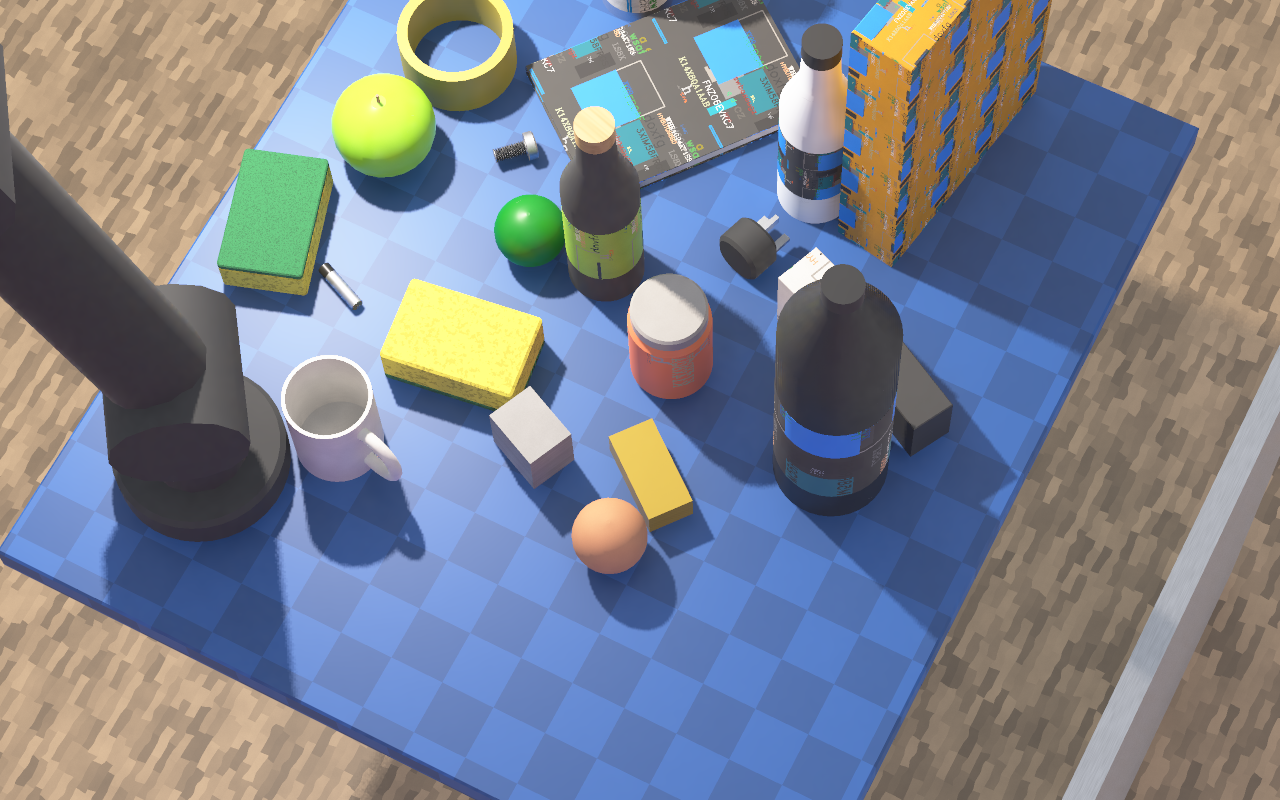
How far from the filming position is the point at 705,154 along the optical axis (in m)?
2.458

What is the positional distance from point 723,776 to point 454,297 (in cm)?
42.4

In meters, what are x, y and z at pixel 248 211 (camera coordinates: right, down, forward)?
(-0.306, -0.147, 2.424)

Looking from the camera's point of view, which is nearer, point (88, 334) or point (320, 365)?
point (88, 334)

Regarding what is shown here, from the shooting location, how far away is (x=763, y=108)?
8.115ft

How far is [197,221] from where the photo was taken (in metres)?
3.411

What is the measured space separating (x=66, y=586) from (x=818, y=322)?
63.2 centimetres

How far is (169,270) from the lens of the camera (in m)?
3.388

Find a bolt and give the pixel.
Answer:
(518,148)

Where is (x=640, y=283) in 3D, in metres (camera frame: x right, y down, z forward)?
(0.000, -0.091, 2.429)

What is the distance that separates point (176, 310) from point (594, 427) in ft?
1.197

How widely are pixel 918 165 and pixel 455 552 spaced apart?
453mm

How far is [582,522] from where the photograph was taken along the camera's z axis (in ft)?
7.534

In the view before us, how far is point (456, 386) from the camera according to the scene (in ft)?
7.768

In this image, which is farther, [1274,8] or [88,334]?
[1274,8]

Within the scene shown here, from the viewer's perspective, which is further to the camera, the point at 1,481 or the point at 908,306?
the point at 1,481

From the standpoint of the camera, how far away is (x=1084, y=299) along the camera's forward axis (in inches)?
94.97

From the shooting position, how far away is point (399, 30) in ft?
8.109
